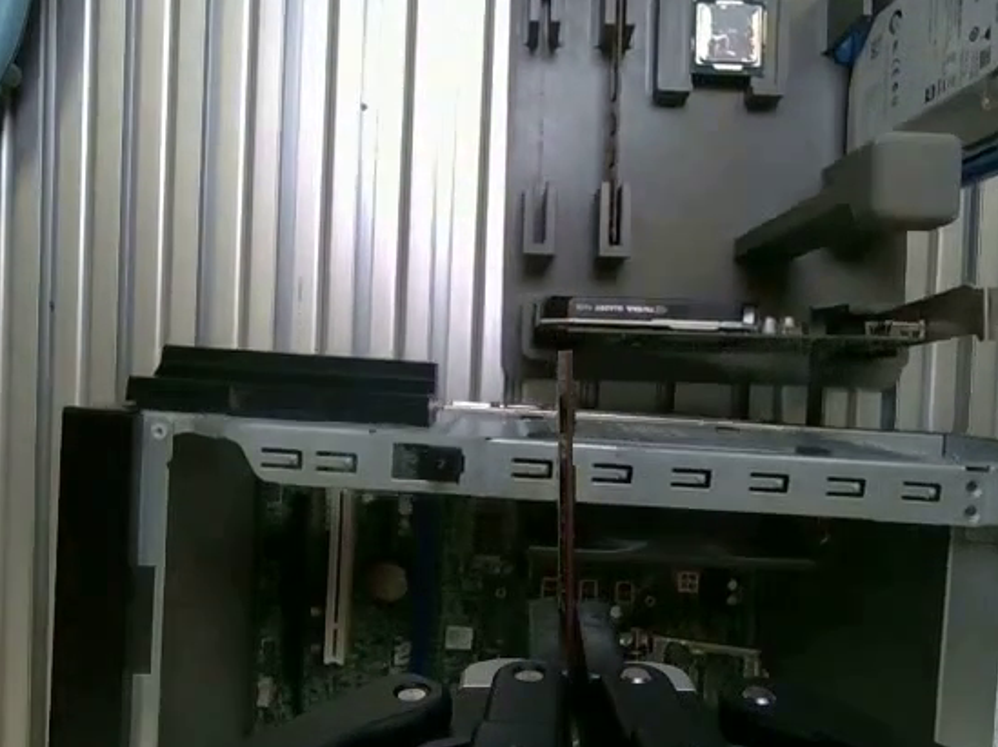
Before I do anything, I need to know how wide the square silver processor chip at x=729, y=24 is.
1.3 in
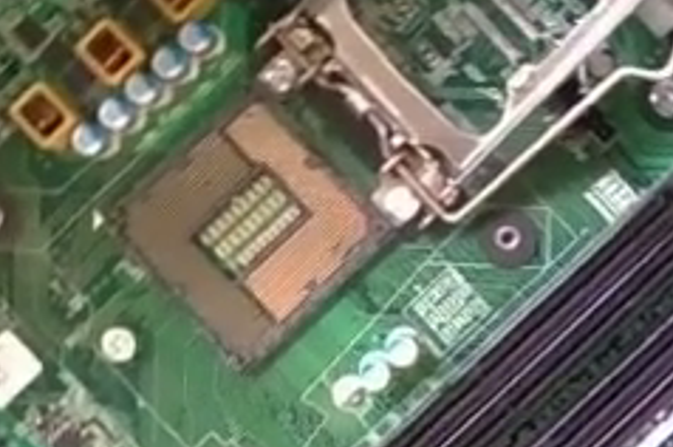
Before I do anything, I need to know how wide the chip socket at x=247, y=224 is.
1.6 in
